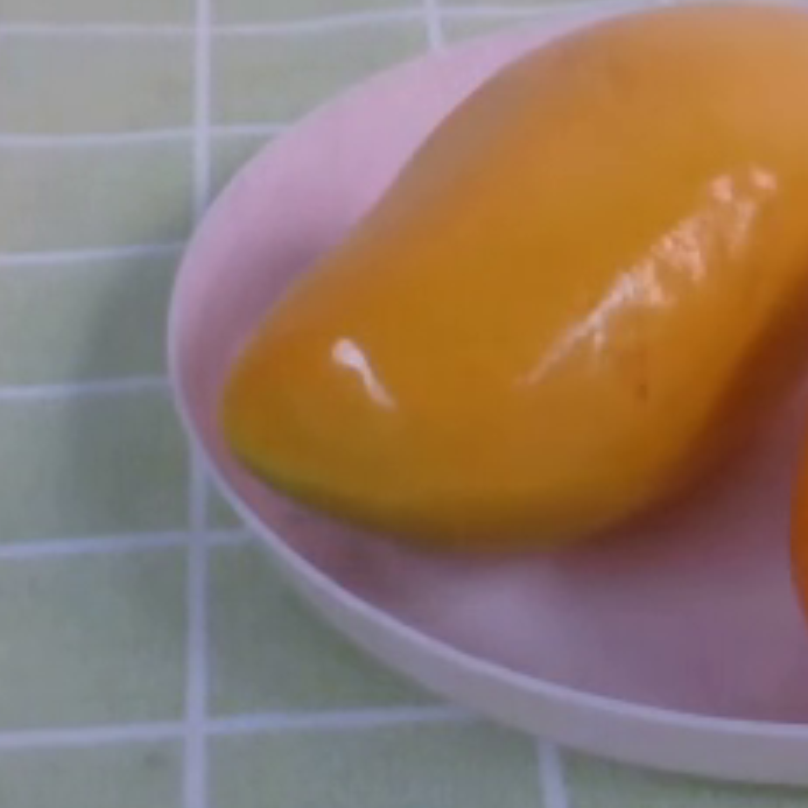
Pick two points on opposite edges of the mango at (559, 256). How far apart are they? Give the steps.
Physical size ≈ 6.2 cm
Edge pixels: (430, 138), (750, 431)
Size in the image = √((750 - 430)² + (431 - 138)²) = 434 px
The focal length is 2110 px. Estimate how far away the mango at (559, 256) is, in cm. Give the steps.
Depth = focal length · physical size / size in the image = 2110 · 6.2 / 434 = 30.1 cm
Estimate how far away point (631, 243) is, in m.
0.278
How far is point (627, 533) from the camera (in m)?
0.305
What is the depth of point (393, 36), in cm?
42.1
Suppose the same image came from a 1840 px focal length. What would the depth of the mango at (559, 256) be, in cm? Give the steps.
Depth = focal length · physical size / size in the image = 1840 · 6.2 / 434 = 26.3 cm
